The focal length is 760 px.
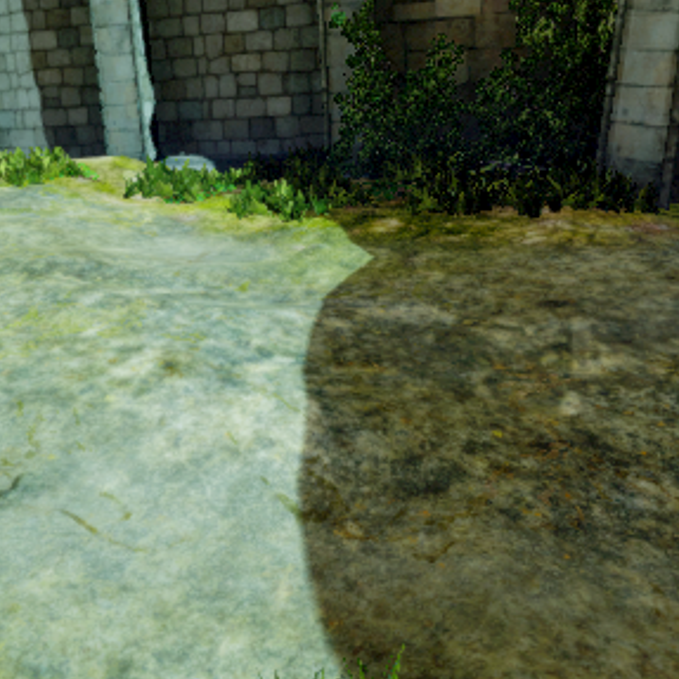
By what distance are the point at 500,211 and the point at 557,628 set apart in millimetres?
5913

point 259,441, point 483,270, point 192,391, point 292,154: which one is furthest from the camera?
point 292,154

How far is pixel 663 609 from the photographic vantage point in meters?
3.13

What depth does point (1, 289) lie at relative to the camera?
5699 mm

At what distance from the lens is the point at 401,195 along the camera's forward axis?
897cm

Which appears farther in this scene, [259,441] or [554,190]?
[554,190]

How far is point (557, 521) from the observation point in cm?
355

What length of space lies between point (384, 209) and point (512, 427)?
189 inches

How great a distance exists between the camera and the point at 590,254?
692cm

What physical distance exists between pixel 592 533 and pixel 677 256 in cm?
409

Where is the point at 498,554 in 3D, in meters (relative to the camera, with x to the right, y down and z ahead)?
(0.62, 0.85, 3.32)

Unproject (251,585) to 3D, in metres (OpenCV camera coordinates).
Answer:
(-0.38, 0.98, 3.24)

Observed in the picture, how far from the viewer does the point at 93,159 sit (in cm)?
1104

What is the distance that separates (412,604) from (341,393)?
58.7 inches

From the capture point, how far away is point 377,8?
33.1 feet

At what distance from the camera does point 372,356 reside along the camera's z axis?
508 cm

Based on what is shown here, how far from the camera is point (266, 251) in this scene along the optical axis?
24.7ft

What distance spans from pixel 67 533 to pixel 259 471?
92cm

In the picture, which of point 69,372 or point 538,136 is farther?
point 538,136

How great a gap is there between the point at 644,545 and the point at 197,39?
384 inches

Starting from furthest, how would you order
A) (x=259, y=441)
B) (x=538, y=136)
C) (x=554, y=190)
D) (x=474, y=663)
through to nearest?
(x=538, y=136)
(x=554, y=190)
(x=259, y=441)
(x=474, y=663)

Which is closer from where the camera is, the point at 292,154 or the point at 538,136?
the point at 538,136

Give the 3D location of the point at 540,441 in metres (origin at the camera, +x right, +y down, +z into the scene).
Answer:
(1.02, 0.49, 4.17)
